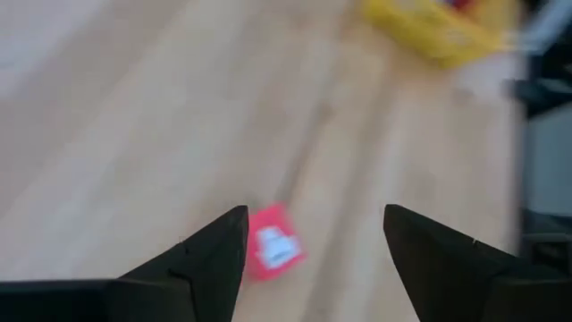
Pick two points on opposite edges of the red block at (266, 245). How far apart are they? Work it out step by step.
Physical size ≈ 4.1 cm
Edge pixels: (252, 214), (280, 274)
Apparent size = √((280 - 252)² + (274 - 214)²) = 66 px
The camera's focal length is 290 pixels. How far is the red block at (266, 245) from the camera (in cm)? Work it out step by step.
Depth = focal length × physical size / apparent size = 290 × 4.1 / 66 = 18.0 cm
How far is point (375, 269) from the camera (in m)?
0.229
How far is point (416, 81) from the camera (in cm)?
32.0
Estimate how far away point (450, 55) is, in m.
0.307
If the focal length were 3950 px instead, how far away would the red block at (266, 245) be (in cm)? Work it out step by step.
Depth = focal length × physical size / apparent size = 3950 × 4.1 / 66 = 245.4 cm
